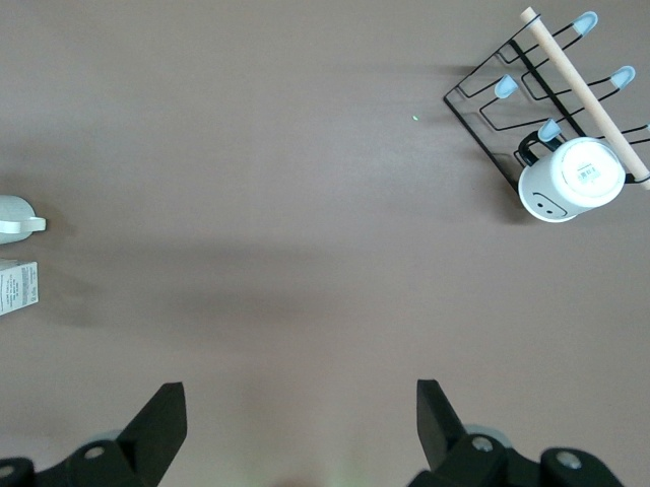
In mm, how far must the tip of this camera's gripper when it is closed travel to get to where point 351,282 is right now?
483

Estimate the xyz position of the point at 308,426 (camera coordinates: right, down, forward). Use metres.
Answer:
(-0.033, 0.315, 0.678)

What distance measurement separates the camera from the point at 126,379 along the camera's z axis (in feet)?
2.227

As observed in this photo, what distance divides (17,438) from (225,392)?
39.2cm

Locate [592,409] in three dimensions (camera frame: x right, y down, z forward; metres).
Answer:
(0.447, 0.277, 0.656)

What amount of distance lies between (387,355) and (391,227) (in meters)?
0.215

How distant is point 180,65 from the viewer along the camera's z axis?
2.002ft

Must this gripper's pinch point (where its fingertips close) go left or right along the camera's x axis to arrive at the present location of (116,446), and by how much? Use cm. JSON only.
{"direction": "left", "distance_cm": 4.8}

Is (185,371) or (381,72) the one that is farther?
(185,371)

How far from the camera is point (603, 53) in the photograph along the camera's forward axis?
22.99 inches

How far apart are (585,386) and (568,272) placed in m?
0.198

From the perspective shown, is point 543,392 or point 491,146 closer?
point 491,146

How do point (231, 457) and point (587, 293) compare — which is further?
point (231, 457)

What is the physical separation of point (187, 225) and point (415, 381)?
1.513 feet

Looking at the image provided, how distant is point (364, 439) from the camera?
0.677m

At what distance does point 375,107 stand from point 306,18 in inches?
6.67

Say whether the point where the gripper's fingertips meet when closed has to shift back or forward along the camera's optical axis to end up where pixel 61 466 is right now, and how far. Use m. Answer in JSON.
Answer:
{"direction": "back", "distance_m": 0.059}

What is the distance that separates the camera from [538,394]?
2.153 feet

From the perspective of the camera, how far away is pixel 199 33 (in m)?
0.603

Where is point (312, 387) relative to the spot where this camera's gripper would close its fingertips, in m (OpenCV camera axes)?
(-0.015, 0.183, 0.505)

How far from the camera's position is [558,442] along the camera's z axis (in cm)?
66.5

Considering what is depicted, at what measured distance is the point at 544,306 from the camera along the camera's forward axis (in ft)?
2.095

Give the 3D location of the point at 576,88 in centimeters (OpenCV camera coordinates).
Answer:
(28.0, -17.6, 43.8)

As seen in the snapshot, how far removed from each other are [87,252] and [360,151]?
1.578ft

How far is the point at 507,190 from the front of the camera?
2.026ft
